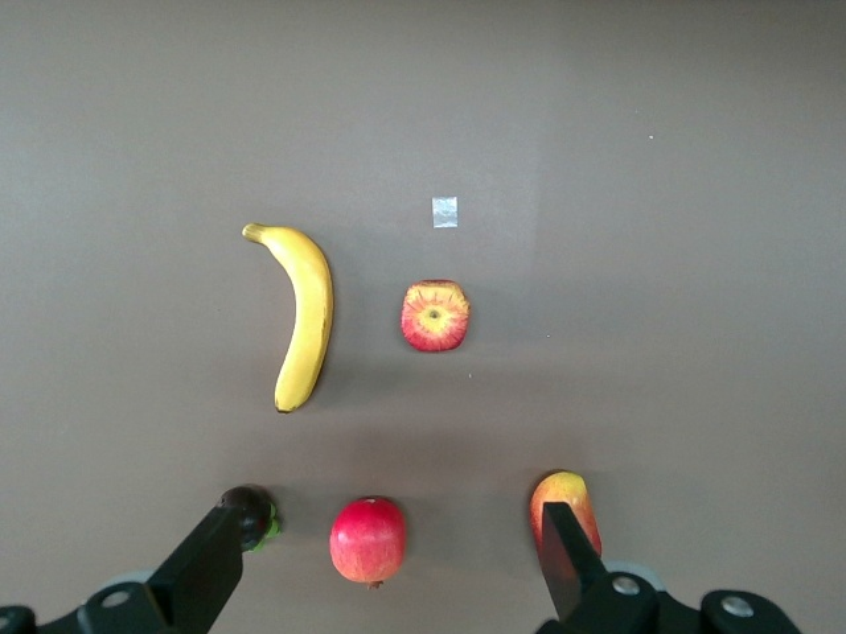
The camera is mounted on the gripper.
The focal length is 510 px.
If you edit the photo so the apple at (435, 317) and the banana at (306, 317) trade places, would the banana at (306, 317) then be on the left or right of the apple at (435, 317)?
right

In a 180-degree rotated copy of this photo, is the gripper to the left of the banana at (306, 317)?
yes

